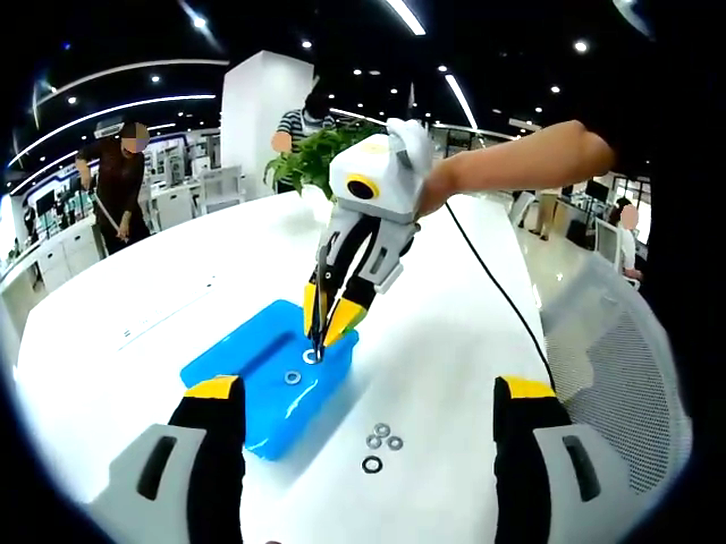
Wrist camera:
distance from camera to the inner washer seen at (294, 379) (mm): 245
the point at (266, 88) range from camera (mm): 2312
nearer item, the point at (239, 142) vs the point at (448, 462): point at (448, 462)
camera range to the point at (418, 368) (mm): 275
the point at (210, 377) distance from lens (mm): 201
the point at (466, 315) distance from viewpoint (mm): 373
